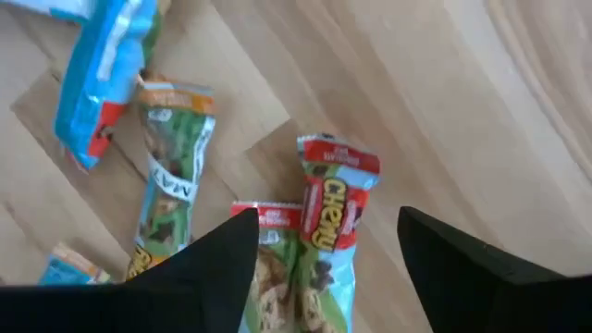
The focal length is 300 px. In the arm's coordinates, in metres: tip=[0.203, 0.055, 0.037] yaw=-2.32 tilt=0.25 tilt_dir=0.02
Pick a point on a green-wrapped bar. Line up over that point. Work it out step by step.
Green-wrapped bar: pixel (166, 200)
Going straight down, the gripper lands at: (332, 196)
Error right in the image ~ -0.085 m
Error up in the image ~ -0.007 m
Image right, in the arm's axes = (cos(yaw), sin(yaw)) = (cos(-2.32), sin(-2.32)) = (-0.681, -0.732)
Image up, in the arm's axes = (-sin(yaw), cos(yaw)) = (0.732, -0.681)
Move = error right * image right + error up * image up = -0.085 * (-0.681, -0.732) + (-0.007) * (0.732, -0.681) = (0.053, 0.067) m
Goal = tip + move = (0.203, 0.055) + (0.053, 0.067) = (0.256, 0.122) m
Distance to move = sqrt(0.053**2 + 0.067**2) = 0.085 m
Lined up already (within 0.02 m)? 0.085 >= 0.02, so no
